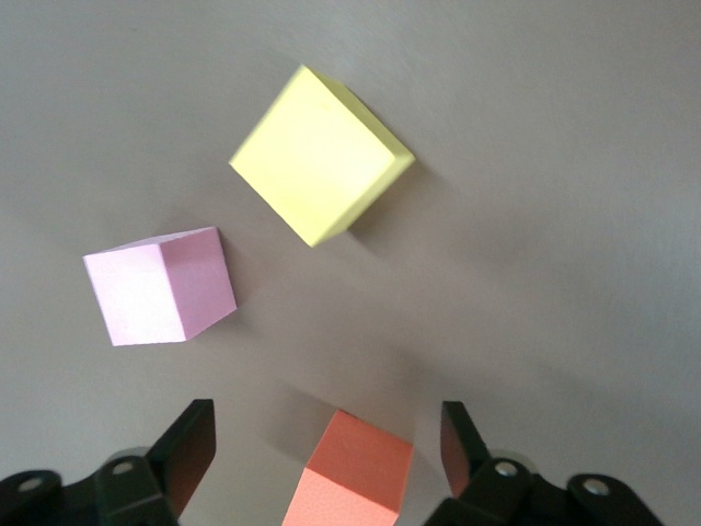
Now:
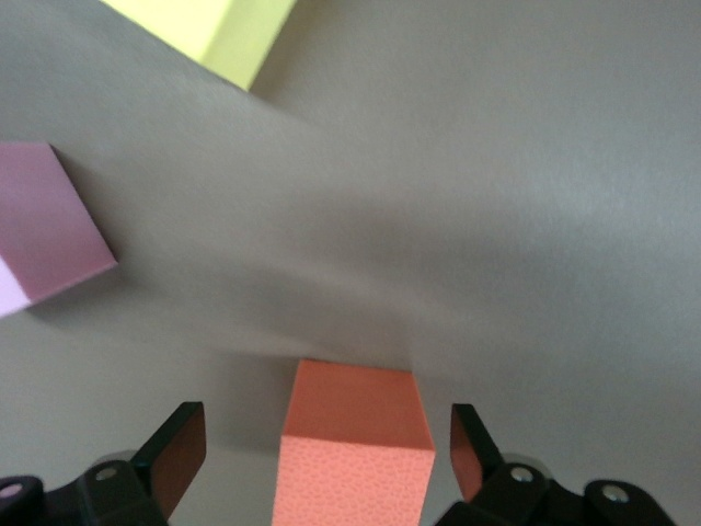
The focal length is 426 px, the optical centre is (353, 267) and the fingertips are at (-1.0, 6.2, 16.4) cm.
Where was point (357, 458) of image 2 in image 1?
[347, 498]
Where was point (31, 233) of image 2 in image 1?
[195, 294]
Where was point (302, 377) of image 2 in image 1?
[334, 424]
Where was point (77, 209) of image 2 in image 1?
[222, 273]
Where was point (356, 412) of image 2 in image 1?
[359, 465]
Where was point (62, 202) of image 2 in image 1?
[216, 268]
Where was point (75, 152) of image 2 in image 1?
[230, 236]
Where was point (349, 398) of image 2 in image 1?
[359, 452]
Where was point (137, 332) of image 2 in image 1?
[239, 354]
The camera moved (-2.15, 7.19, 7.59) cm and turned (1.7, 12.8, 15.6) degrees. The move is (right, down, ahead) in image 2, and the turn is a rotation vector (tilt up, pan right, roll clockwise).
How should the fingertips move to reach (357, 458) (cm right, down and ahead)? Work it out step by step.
Match in image 1: (347, 498)
Lens distortion: small
Corrected for the turn = (347, 498) rotated by (-1.7, -12.8, -15.6) degrees = (317, 523)
Shift in y = 523 - 458 = 65 px
Pixels from centre = 523 - 267 = 256 px
Depth = (focal length * move down - pixels from centre * move ahead) / shift = (426 * 7.19 - 256 * 7.59) / 65 = (3062.94 - 1943.04) / 65 = 1119.9 / 65 = 17.2 cm
Right of the camera = (x - centre x) * depth / focal length = (357 - 353) * 17.2 / 426 = 0.2 cm
Down from the camera = (y - centre y) * depth / focal length = (458 - 267) * 17.2 / 426 = 7.7 cm
From the fingertips = (right, down, depth) - fingertips = (0.2, 7.7, 17.2) - (-1.0, 6.2, 16.4) = (1.2, 1.5, 0.8) cm
Between the fingers? maybe
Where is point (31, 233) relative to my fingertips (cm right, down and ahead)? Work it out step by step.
Match in image 1: (195, 294)
Lens distortion: small
Corrected for the turn = (195, 294) rotated by (-1.7, -12.8, -15.6) degrees = (92, 371)
Shift in y = 371 - 233 = 138 px
Pixels from centre = 371 - 267 = 104 px
Depth = (focal length * move down - pixels from centre * move ahead) / shift = (426 * 7.19 - 104 * 7.59) / 138 = (3062.94 - 789.36) / 138 = 2273.58 / 138 = 16.5 cm
Right of the camera ~ -12.7 cm
Down from the camera ~ -1.3 cm
From the fingertips = (right, down, depth) - fingertips = (-12.7, -1.3, 16.5) - (-1.0, 6.2, 16.4) = (-11.7, -7.5, 0.1) cm
Between the fingers? no
